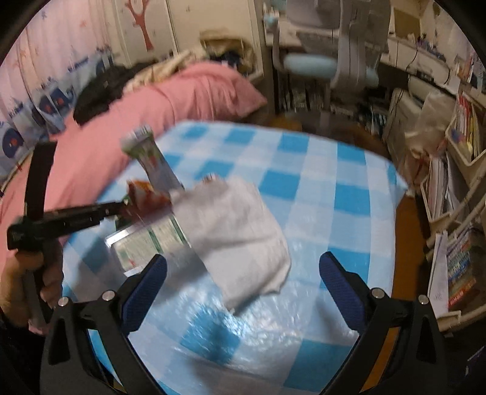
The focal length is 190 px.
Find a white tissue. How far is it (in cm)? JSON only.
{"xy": [227, 222], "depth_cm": 18.8}
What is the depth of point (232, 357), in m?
0.13
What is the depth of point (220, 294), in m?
0.18
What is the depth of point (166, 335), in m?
0.15
